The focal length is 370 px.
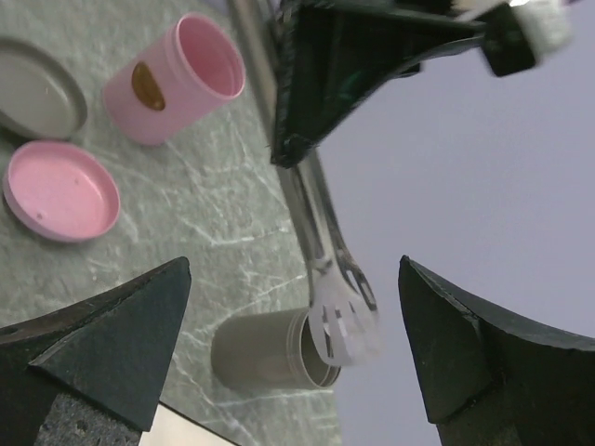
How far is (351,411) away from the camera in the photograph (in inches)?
28.13

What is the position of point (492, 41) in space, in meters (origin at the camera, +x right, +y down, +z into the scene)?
(0.115, -0.110, 0.222)

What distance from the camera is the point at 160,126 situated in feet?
1.54

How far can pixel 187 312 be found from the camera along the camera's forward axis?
1.639 feet

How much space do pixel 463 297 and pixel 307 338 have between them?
1.504 feet

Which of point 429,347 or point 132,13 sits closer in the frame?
point 429,347

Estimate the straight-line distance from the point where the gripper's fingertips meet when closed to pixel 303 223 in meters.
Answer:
0.07

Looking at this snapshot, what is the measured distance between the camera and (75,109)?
42.6 centimetres

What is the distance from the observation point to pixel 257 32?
0.19 metres

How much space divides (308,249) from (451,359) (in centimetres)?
13.6

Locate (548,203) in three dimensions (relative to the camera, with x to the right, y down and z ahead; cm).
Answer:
(38.0, -2.8, 56.2)

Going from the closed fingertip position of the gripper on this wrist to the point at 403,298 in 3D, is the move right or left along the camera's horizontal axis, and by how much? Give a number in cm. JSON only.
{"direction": "right", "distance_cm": 4.3}

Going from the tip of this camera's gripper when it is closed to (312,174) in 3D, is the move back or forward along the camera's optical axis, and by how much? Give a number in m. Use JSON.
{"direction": "forward", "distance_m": 0.064}

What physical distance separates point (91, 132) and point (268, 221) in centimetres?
33.6

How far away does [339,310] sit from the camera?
0.766 feet

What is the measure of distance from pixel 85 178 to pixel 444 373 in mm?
446

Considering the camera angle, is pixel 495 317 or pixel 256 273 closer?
pixel 495 317

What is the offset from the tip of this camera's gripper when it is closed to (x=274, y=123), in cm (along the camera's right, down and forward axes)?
(-1.0, -7.1, 4.5)

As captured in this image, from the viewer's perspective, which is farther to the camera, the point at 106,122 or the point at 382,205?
the point at 382,205

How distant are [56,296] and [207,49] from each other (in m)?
0.34

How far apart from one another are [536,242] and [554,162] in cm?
12.8

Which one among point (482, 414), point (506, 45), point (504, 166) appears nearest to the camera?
point (482, 414)

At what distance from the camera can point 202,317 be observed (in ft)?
1.70

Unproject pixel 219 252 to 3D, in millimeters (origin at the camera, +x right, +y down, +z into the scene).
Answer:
(-133, 49, 577)

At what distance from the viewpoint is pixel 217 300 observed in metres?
0.55

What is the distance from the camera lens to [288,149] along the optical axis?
196mm

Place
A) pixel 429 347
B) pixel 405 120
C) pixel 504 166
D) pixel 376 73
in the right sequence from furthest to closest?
pixel 405 120 → pixel 504 166 → pixel 376 73 → pixel 429 347
